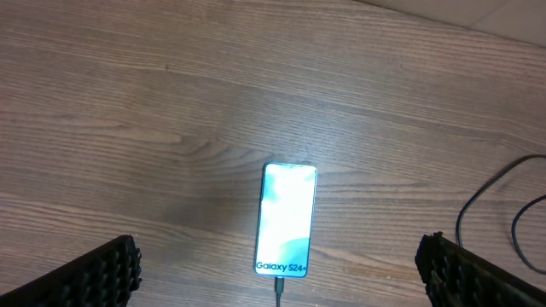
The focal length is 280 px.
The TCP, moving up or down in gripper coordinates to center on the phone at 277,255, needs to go 23 cm down.
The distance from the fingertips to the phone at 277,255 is 31 cm.
